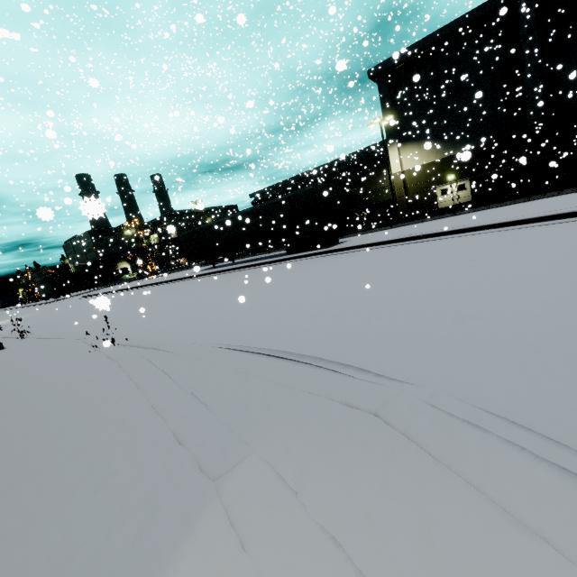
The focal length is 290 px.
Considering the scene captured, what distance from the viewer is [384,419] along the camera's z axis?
192cm

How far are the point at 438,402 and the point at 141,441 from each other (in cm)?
243

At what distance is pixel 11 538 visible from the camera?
175cm

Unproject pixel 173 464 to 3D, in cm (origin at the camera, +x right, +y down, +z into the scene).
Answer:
(-80, 123, 202)

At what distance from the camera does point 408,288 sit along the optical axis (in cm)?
575

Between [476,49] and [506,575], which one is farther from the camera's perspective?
[476,49]

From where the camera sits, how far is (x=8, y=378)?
18.3 feet

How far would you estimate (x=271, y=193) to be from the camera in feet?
176

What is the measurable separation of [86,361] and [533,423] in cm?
644

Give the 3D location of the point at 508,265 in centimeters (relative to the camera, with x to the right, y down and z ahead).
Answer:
(429, -45, 564)

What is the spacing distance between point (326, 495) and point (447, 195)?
114ft

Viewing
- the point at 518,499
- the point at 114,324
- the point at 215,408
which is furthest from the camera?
the point at 114,324

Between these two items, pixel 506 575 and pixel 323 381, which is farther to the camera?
pixel 323 381

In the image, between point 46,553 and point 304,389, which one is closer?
point 46,553

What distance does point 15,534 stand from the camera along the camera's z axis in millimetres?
1771

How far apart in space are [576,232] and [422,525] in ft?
29.1

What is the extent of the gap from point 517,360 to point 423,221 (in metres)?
19.5

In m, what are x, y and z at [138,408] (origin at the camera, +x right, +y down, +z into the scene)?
(-1.54, 1.23, 2.96)

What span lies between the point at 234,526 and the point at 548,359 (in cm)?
288

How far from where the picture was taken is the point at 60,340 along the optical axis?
8383mm

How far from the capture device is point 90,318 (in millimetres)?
13953

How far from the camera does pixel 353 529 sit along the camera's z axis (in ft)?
4.30

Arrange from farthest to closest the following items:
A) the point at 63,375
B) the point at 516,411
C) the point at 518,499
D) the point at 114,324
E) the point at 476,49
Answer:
the point at 476,49, the point at 114,324, the point at 63,375, the point at 516,411, the point at 518,499
